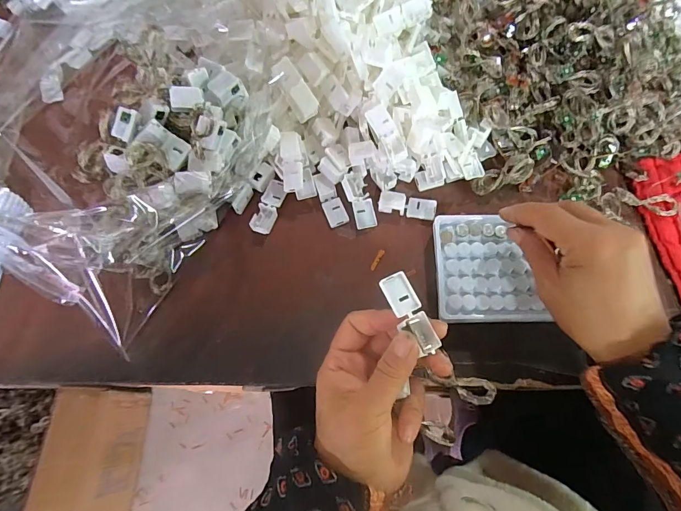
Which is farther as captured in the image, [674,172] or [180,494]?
[180,494]

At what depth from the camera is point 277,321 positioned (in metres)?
0.357

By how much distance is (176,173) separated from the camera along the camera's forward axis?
13.13 inches

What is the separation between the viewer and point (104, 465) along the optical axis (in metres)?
0.851

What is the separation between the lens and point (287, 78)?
36.8 centimetres

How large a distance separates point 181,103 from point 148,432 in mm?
921

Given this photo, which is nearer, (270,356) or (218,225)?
(270,356)

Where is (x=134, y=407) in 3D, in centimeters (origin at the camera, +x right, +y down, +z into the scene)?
(-48.0, 35.6, 96.9)

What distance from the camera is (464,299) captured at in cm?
32.4

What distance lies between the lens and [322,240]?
37.9 cm

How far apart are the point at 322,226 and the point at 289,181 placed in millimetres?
53

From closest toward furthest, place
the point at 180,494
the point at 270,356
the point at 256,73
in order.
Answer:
the point at 270,356
the point at 256,73
the point at 180,494

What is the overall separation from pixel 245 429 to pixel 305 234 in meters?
0.775

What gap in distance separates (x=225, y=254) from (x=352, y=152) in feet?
0.503

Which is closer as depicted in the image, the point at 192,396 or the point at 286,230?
the point at 286,230

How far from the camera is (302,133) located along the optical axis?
40.0 cm

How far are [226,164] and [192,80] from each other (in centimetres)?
7.9

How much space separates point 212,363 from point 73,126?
222 millimetres

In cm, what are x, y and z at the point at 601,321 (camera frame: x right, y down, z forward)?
(16.6, 4.2, 23.6)

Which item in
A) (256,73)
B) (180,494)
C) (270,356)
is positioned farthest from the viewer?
(180,494)

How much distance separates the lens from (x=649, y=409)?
0.715 ft

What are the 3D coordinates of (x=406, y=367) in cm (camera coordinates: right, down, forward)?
(4.2, 7.0, 24.3)

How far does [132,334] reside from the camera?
1.185ft
